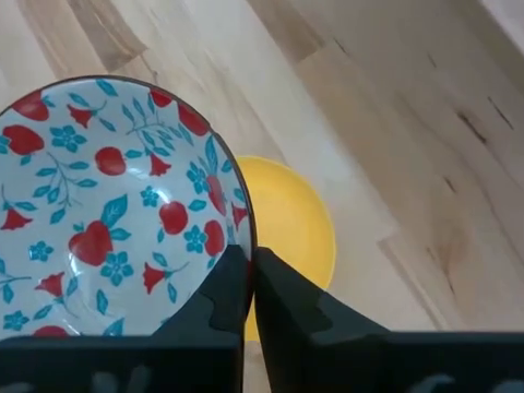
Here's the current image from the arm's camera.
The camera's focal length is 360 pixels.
how much left or right till im lined up with the mini bowl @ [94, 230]
I need it in mm.
=> Looks like 59 mm left.
What's the camera's distance to the mini bowl? I need it in mm.
=> Around 143 mm.
